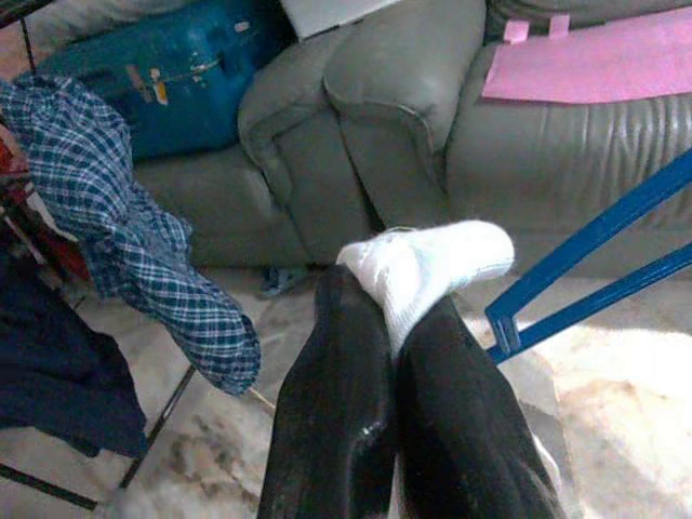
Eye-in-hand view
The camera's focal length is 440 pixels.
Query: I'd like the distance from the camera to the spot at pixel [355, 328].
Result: 6.6 cm
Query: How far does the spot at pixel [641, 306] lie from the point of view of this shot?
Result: 82.7 cm
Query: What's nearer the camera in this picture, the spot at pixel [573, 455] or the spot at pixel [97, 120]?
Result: The spot at pixel [97, 120]
